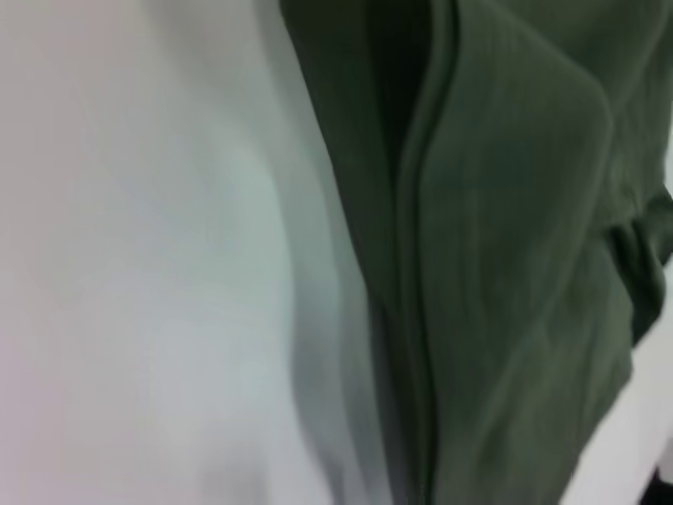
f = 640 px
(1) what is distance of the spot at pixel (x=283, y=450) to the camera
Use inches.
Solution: approximately 7.2 inches
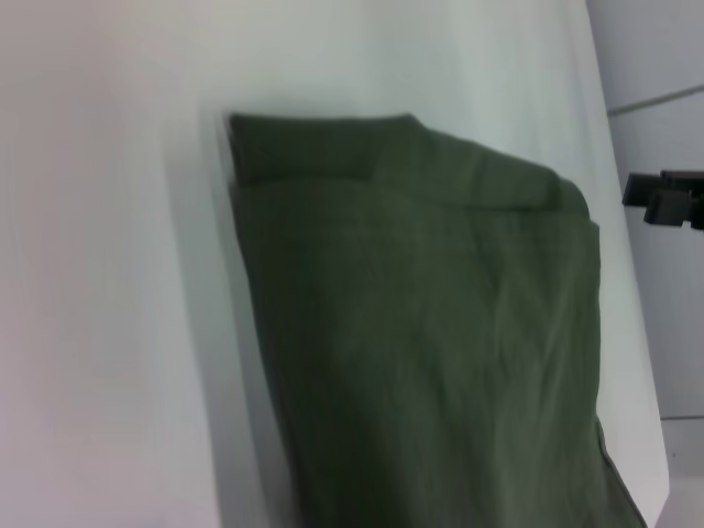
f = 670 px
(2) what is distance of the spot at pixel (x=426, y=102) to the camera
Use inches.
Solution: approximately 14.8 inches
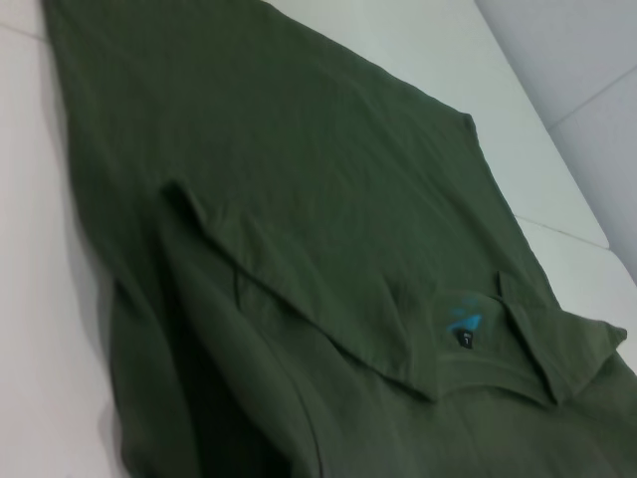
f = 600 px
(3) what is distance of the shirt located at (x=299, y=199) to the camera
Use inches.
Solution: approximately 15.8 inches
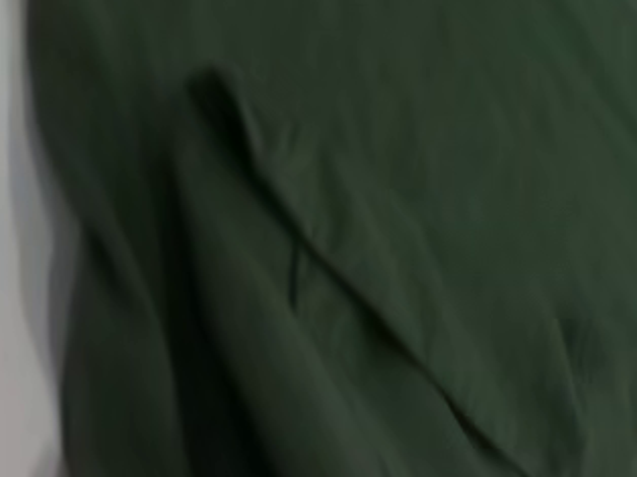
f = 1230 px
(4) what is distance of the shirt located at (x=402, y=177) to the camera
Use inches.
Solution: approximately 16.5 inches
